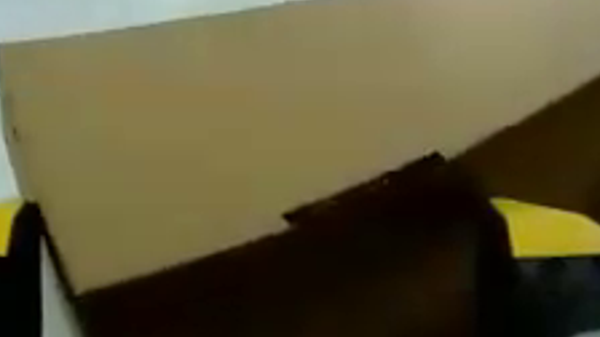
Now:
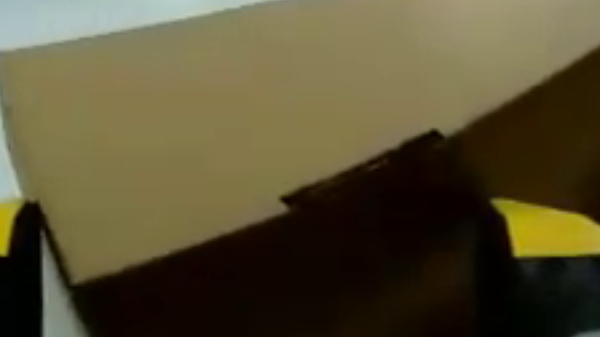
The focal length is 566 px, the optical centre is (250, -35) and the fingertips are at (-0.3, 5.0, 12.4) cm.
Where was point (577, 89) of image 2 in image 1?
[576, 113]
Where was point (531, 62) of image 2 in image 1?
[532, 86]
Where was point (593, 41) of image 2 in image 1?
[595, 68]
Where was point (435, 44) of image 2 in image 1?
[435, 60]
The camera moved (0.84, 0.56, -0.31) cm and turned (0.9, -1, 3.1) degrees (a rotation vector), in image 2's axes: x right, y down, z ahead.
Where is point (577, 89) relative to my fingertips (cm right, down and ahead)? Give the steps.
Same point in image 1: (576, 113)
Lens distortion: too large to triangulate
Estimated depth ≈ 14.7 cm
Right of the camera ≈ 9.9 cm
Down from the camera ≈ 3.7 cm
Offset = (right, down, depth) - fingertips = (9.9, 3.7, 14.7) - (-0.3, 5.0, 12.4) = (10.2, -1.3, 2.3) cm
Would closing now pinch that exact spot? no
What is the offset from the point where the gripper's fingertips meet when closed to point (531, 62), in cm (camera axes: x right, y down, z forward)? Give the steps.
Same point in image 1: (532, 86)
Lens distortion: too large to triangulate
Estimated depth ≈ 14.7 cm
Right of the camera ≈ 8.1 cm
Down from the camera ≈ 2.8 cm
Offset = (right, down, depth) - fingertips = (8.1, 2.8, 14.7) - (-0.3, 5.0, 12.4) = (8.4, -2.2, 2.3) cm
Would closing now pinch that exact spot? no
